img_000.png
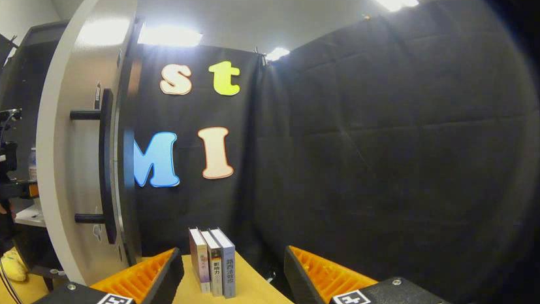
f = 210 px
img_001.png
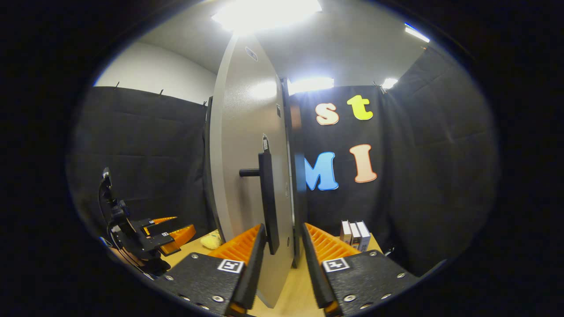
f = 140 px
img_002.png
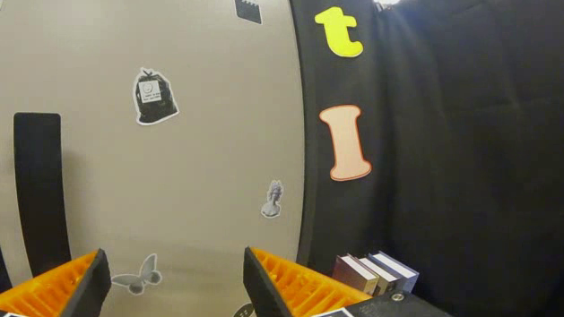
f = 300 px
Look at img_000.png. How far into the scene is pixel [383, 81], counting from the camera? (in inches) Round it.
27 inches
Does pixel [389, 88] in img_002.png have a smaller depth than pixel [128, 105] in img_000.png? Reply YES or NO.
NO
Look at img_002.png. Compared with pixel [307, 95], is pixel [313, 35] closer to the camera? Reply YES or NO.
NO
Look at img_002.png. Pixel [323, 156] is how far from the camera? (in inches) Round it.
39 inches
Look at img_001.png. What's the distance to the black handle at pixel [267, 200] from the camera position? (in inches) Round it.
5 inches
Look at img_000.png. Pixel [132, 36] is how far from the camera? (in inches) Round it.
14 inches
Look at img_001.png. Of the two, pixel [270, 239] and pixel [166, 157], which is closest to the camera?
pixel [270, 239]
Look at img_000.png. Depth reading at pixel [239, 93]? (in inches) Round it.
45 inches
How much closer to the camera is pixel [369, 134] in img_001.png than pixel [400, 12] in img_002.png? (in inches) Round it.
6 inches
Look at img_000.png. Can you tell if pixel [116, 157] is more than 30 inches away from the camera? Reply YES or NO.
NO
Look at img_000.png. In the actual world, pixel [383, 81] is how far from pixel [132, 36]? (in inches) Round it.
32 inches
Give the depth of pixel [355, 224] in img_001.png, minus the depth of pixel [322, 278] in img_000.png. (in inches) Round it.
16 inches
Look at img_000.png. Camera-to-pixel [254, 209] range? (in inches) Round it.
43 inches
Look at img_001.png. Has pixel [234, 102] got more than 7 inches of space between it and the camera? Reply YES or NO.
NO
